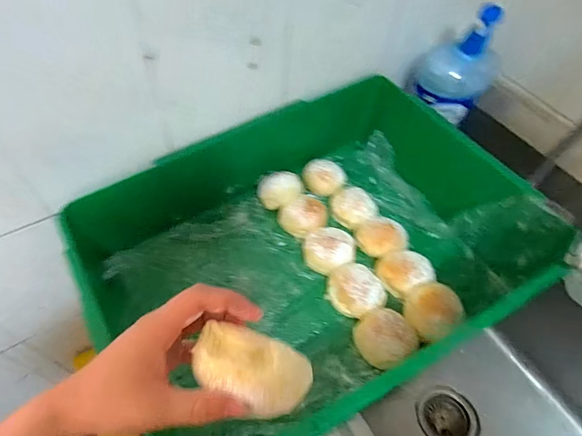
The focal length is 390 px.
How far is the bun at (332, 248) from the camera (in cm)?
63.1
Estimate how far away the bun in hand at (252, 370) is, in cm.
24.5
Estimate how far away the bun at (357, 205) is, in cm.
68.1
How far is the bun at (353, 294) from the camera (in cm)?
58.8
